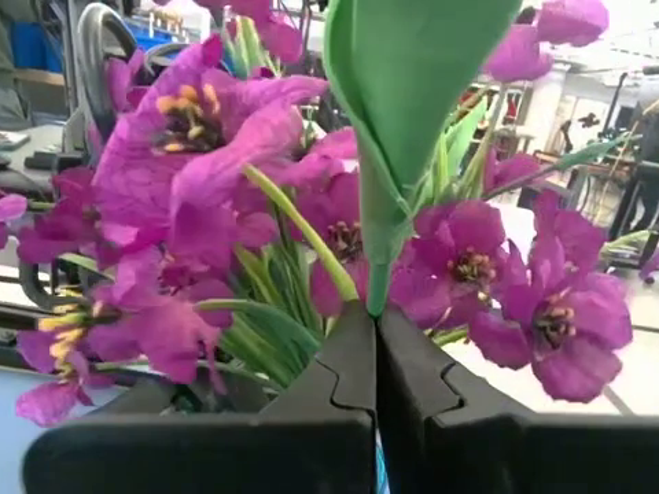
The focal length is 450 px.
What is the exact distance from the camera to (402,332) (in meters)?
0.086

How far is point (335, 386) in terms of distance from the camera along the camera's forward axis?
2.56 inches

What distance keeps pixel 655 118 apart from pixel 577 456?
4.303m

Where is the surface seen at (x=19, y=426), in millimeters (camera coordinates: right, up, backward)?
(-233, -135, -330)

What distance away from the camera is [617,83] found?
3.597 metres

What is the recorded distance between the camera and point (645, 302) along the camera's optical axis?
3.305 m

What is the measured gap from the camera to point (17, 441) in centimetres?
31.8

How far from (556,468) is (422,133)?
6.3 cm

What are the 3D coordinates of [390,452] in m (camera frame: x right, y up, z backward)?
(0.011, -0.038, -0.082)

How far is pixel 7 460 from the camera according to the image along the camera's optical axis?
0.991 feet

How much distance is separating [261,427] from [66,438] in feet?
0.049

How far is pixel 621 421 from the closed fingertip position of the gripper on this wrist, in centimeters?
7.6

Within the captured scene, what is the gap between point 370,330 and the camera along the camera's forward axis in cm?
8.8

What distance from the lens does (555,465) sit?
3.4 centimetres

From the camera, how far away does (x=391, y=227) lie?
0.307ft

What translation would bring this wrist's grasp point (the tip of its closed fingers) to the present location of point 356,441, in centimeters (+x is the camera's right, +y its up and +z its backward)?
(-0.9, 0.4, 7.5)

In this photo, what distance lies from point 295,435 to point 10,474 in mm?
363

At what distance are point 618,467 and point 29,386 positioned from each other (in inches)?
17.47

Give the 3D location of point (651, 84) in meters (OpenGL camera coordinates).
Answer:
(2.576, 1.303, -3.493)
